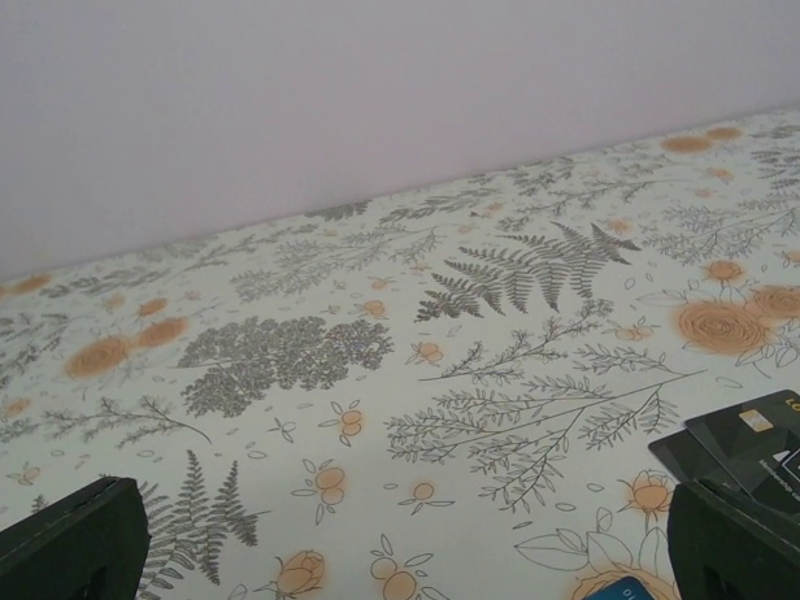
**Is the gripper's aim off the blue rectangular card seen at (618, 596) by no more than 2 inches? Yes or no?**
No.

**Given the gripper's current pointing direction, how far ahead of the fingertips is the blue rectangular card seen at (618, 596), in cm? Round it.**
6 centimeters.

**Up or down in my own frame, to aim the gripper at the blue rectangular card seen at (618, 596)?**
Down.

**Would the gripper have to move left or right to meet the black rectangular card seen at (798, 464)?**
Right.

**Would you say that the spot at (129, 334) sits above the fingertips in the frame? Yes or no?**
Yes.

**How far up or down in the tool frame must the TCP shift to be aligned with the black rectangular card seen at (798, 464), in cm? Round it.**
Down: 7 centimeters.

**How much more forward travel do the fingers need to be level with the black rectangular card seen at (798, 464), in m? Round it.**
0.10 meters.

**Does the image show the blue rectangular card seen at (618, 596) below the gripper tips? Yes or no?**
Yes.

